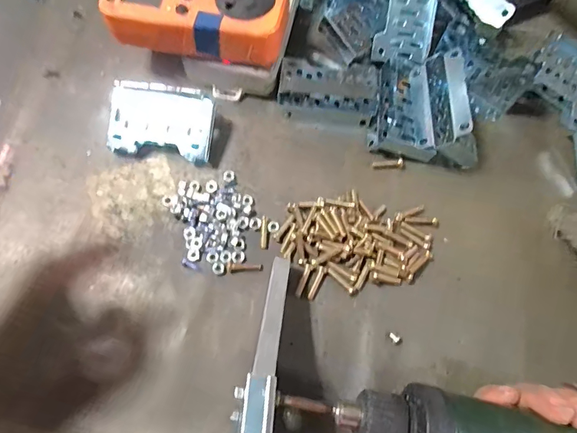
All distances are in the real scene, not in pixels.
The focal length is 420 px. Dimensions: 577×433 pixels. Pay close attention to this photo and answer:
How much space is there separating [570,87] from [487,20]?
8.7cm

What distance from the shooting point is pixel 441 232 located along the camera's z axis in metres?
0.309

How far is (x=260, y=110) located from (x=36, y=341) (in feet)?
0.750

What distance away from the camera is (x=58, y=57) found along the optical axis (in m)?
0.350

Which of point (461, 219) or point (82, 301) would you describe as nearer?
point (82, 301)

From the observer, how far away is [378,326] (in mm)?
284

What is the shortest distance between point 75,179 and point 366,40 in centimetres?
25.7

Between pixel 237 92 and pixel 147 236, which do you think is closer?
pixel 147 236

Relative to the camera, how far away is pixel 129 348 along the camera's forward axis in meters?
0.273

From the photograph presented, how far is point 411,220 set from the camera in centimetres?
30.8

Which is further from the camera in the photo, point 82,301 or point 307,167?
point 307,167

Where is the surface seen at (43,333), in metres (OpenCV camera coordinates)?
(-0.161, 0.077, 0.276)

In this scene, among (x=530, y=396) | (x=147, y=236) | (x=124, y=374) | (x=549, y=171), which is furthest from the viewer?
(x=549, y=171)

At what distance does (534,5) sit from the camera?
0.378 meters

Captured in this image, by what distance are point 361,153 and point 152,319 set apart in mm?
196

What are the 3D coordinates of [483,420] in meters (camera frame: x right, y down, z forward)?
(0.094, 0.098, 0.201)

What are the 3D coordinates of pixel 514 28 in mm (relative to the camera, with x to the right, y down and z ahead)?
(208, -173, 384)

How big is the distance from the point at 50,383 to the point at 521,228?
1.111ft

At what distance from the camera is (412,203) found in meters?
0.317

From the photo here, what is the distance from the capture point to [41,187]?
311 millimetres

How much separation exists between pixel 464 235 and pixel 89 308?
26.8 cm

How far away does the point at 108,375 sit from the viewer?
26.8 cm

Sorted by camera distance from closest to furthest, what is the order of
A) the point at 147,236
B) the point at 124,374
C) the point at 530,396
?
the point at 530,396
the point at 124,374
the point at 147,236
